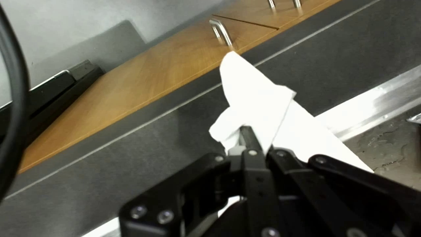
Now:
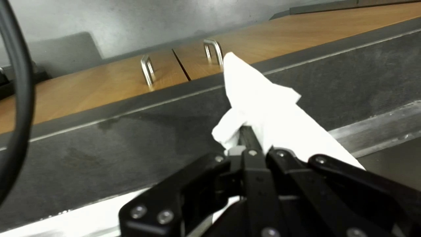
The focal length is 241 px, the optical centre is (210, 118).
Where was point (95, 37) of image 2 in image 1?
[135, 23]
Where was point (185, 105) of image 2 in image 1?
[339, 31]
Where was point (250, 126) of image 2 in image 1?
moved
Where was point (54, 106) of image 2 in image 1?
[142, 87]
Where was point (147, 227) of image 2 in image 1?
on the gripper
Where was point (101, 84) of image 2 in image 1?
[170, 60]
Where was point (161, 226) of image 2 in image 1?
on the gripper
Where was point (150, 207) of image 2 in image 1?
on the gripper
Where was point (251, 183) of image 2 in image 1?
on the gripper
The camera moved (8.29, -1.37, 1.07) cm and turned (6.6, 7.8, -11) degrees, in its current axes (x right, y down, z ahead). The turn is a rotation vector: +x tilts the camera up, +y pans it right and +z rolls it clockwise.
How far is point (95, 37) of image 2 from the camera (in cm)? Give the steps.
In image 1: (135, 23)
Lens distortion: small
Without the rotation = (135, 23) rotated by (-6.6, -7.8, 11) degrees = (119, 35)
Parallax in x = 119 - 95 = 24 px
Pixels from centre = 119 - 210 = -91 px
Depth = (focal length * move right - pixels from centre * move ahead) / parallax = (241 * 8.29 - (-91) * 1.07) / 24 = (1997.89 - (-97.37)) / 24 = 2095.26 / 24 = 87.3 cm
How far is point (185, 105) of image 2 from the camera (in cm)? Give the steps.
In image 1: (339, 31)
Lens distortion: small
Without the rotation = (339, 31) rotated by (-6.6, -7.8, 11) degrees = (307, 86)
Parallax in x = 307 - 185 = 122 px
Pixels from centre = 307 - 210 = 97 px
Depth = (focal length * move right - pixels from centre * move ahead) / parallax = (241 * 8.29 - 97 * 1.07) / 122 = (1997.89 - 103.79) / 122 = 1894.1 / 122 = 15.5 cm
